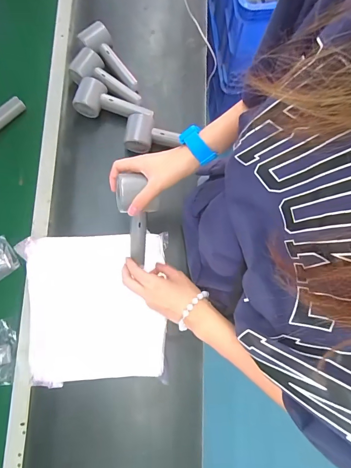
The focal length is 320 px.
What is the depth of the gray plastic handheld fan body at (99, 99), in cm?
65.1
